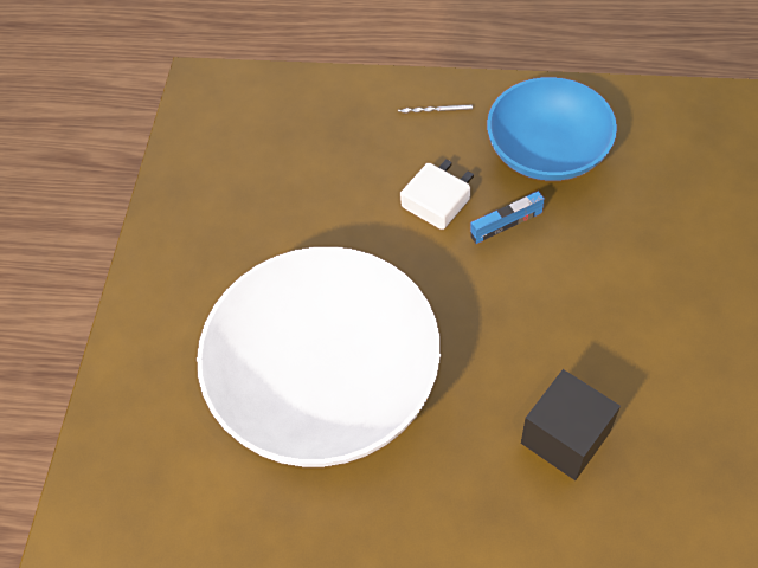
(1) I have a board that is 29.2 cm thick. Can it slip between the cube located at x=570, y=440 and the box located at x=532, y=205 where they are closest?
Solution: No.
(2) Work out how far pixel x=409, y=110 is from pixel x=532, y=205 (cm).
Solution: 15.5 cm.
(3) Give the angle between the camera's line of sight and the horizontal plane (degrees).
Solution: 58 deg.
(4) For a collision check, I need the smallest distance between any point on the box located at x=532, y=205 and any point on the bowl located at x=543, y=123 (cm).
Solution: 1.1 cm.
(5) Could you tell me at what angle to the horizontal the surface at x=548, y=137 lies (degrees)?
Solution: 0 deg.
